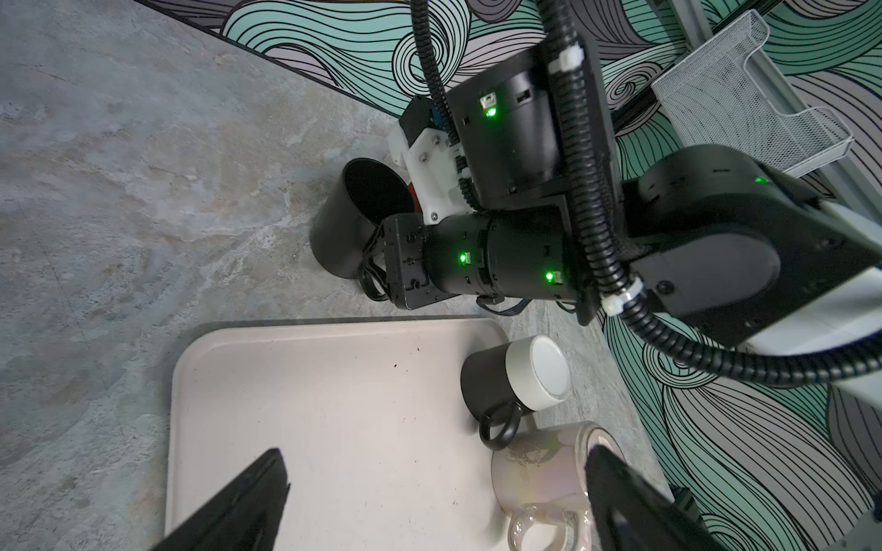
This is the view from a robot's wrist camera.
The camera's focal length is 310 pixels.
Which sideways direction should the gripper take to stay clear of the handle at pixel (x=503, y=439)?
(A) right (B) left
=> B
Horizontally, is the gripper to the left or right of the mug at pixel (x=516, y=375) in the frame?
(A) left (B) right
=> A
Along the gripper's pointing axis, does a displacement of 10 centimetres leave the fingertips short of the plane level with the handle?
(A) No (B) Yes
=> B
